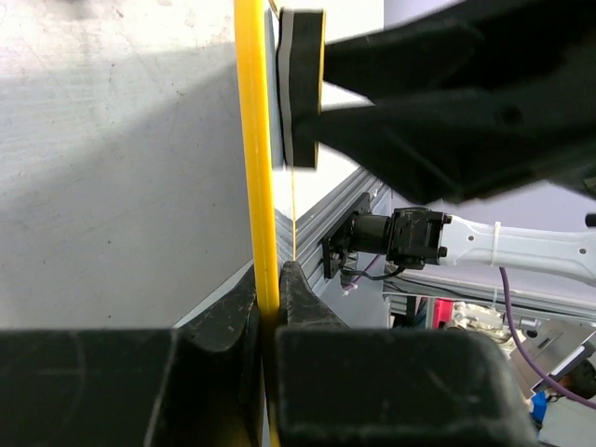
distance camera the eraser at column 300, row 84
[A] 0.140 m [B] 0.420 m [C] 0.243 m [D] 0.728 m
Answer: A
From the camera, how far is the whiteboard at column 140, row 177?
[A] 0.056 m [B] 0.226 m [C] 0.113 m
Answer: B
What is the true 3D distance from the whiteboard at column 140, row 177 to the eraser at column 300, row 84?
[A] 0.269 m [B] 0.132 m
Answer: B
